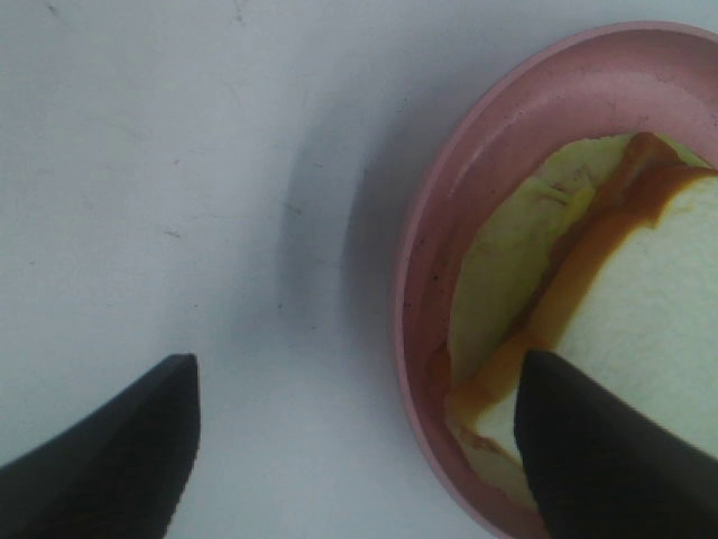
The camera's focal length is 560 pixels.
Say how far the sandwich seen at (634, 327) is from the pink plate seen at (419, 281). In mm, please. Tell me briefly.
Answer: I get 75 millimeters.
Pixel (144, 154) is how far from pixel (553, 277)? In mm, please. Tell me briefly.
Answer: roughly 149 millimeters
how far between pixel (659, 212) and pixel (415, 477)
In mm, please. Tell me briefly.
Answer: Just about 136 millimeters.
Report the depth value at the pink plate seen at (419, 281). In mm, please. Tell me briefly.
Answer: Estimated at 215 millimeters.
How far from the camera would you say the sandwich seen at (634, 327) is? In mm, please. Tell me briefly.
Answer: That's 190 millimeters.
